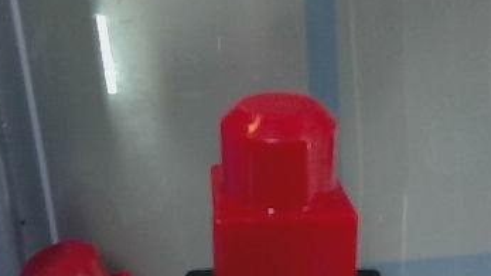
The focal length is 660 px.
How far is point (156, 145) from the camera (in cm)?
21.5
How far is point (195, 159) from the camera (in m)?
0.216
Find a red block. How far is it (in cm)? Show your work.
Pixel: (286, 217)
Edge pixels: (213, 237), (355, 234)
Size in pixels = √((355 - 213)² + (237 - 234)²) = 142 px
Physical size ≈ 3.0 cm
Depth = focal length · physical size / size in pixels = 660 · 3.0 / 142 = 13.9 cm
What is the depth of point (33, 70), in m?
0.208
